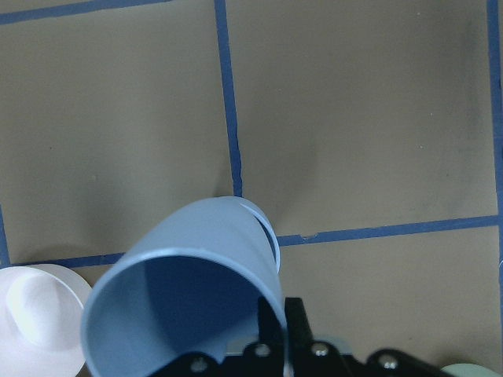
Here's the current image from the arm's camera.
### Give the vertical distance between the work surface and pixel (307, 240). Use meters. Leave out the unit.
0.000

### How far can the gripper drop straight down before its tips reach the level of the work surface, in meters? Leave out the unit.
0.190

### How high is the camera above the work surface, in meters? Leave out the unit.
0.344

